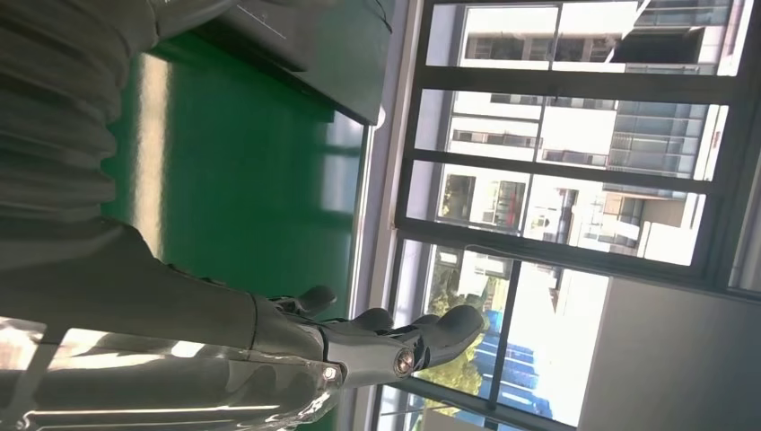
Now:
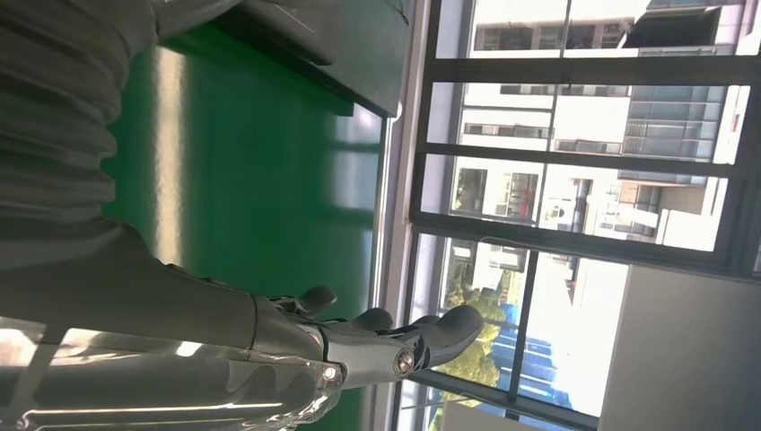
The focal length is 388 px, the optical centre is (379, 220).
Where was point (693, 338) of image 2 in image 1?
[670, 349]
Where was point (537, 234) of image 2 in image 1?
[521, 243]
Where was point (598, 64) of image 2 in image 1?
[585, 77]
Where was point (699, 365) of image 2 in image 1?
[675, 376]
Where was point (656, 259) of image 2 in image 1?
[636, 272]
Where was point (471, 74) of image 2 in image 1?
[461, 82]
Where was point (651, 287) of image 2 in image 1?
[631, 298]
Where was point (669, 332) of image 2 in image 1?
[647, 343]
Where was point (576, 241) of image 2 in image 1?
[560, 252]
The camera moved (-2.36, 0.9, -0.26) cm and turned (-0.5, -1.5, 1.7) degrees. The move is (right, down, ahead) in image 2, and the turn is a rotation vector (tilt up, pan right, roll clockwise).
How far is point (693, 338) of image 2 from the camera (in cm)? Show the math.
In image 1: (670, 349)
Lens distortion: small
Corrected for the turn = (670, 349) rotated by (0.5, 1.5, -1.7) degrees = (689, 339)
Parallax in x = 689 - 693 = -4 px, too small to triangulate
Depth by eye ≈ 248.4 cm
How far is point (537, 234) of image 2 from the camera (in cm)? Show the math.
In image 1: (521, 243)
Lens distortion: small
Corrected for the turn = (521, 243) rotated by (0.5, 1.5, -1.7) degrees = (533, 235)
Parallax in x = 533 - 537 = -4 px, too small to triangulate
Depth by eye ≈ 278.0 cm
